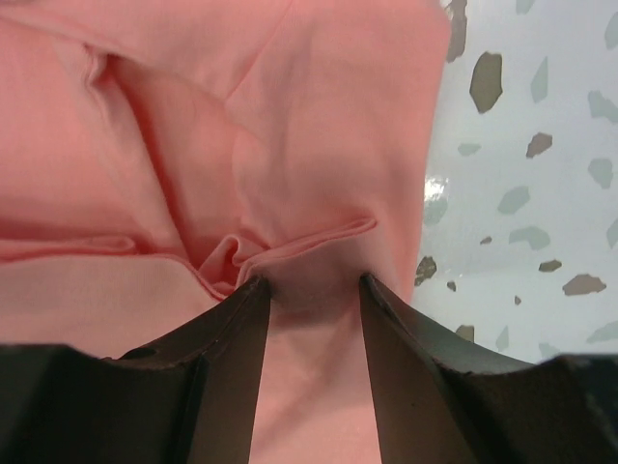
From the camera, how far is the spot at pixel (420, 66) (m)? Roughly 0.120 m.
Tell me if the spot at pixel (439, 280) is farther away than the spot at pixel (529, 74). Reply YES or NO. YES.
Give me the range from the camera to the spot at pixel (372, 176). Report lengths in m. Roughly 0.137 m.
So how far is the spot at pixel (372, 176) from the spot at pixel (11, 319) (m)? Roughly 0.147 m.
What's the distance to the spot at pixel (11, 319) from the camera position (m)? Roughly 0.144 m.
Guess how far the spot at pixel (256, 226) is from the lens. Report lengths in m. Roughly 0.145 m.
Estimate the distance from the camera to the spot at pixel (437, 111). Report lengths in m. Roughly 0.142 m.
